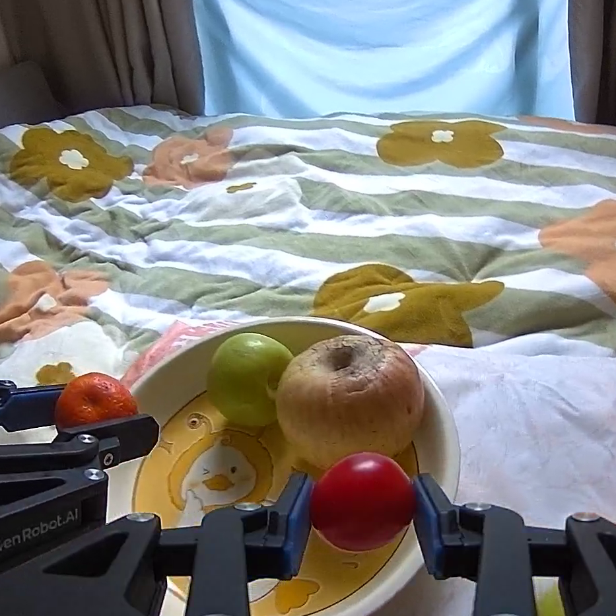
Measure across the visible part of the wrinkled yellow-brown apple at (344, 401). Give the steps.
Physical size: about 7.1 cm
Edges: (277, 418), (423, 383)
Size in the image = sqrt((423 - 277)^2 + (418 - 383)^2) = 150 px
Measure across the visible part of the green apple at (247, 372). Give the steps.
Physical size: about 5.3 cm
Edges: (233, 424), (259, 333)
Size in the image = sqrt((259 - 233)^2 + (424 - 333)^2) = 95 px
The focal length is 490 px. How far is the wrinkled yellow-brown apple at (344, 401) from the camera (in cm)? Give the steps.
Distance from the camera = focal length * physical size / size in the image = 490 * 7.1 / 150 = 23.2 cm
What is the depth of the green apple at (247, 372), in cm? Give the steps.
Distance from the camera = focal length * physical size / size in the image = 490 * 5.3 / 95 = 27.3 cm
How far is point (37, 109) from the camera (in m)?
1.12
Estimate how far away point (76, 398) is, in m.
0.18
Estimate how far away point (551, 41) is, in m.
1.11
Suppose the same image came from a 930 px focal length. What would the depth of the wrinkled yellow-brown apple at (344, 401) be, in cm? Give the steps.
Distance from the camera = focal length * physical size / size in the image = 930 * 7.1 / 150 = 44.0 cm
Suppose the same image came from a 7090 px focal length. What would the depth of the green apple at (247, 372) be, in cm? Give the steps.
Distance from the camera = focal length * physical size / size in the image = 7090 * 5.3 / 95 = 395.5 cm
